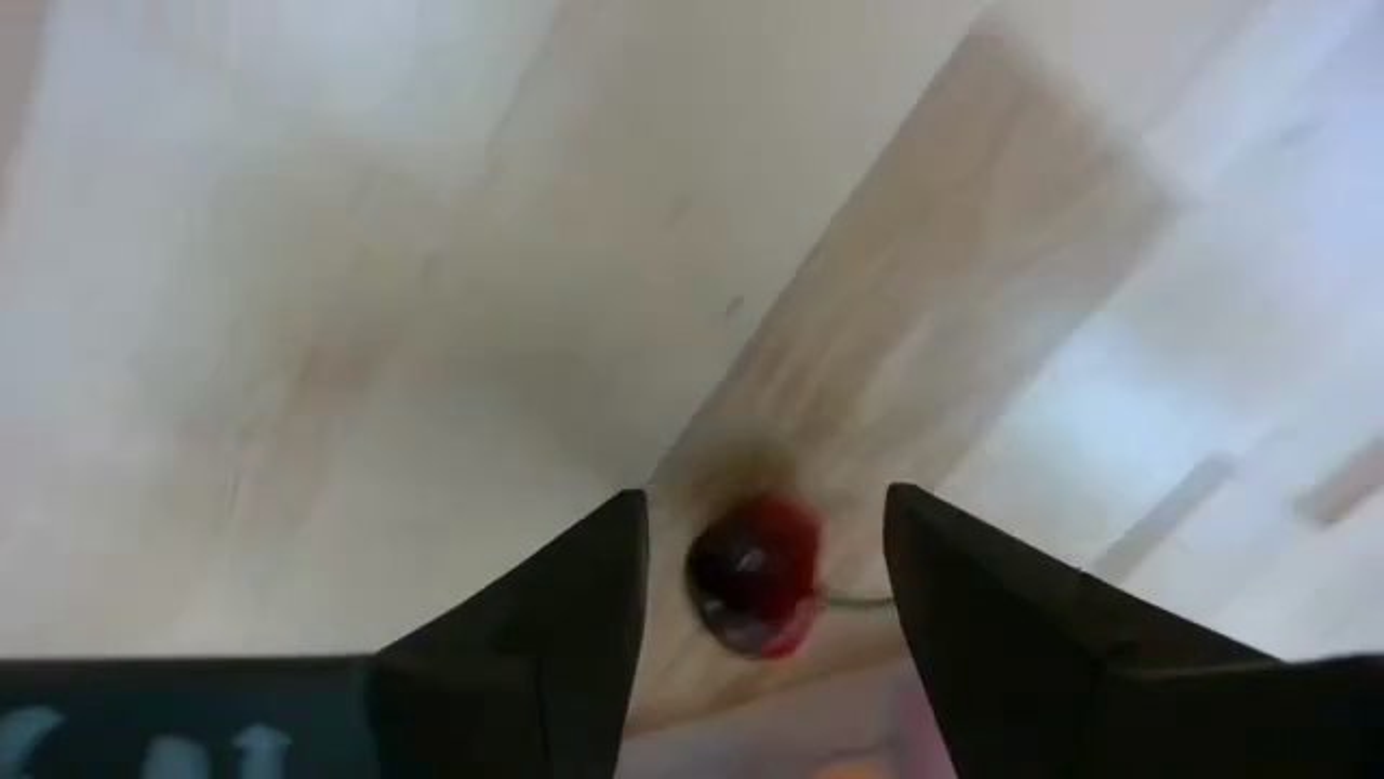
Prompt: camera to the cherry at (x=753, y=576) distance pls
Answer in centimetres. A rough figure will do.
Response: 12

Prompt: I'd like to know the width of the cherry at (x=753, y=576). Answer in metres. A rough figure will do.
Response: 0.02

